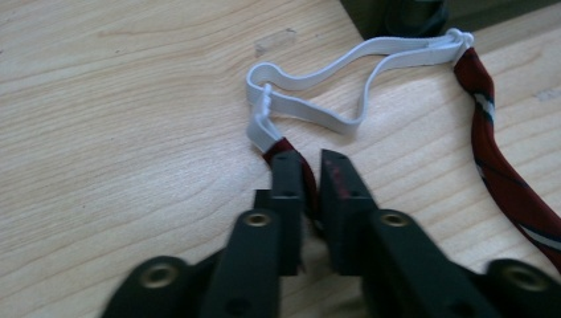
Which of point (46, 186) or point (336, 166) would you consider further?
point (46, 186)

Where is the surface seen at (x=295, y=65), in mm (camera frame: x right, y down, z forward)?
(7, -44, 134)

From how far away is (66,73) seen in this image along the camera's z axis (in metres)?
0.136

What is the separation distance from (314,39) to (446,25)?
0.060 meters

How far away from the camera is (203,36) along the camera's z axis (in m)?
0.142

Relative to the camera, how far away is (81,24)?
0.482ft

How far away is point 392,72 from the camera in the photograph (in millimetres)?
131

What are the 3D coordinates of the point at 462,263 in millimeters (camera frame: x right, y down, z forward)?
(65, 37, 103)

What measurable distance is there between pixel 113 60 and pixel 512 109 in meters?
0.184

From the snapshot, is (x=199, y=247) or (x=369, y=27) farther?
(x=369, y=27)

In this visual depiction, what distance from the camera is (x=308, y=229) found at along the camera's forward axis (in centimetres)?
9.2

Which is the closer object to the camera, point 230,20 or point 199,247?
point 199,247

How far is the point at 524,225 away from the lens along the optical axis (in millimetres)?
103

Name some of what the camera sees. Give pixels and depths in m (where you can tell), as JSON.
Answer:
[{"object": "red band", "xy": [503, 179]}, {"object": "strap", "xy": [318, 111], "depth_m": 0.119}]

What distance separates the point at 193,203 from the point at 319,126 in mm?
60

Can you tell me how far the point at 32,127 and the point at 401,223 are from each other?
154 mm

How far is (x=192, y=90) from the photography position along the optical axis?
13.1 cm

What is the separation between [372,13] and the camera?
123 millimetres
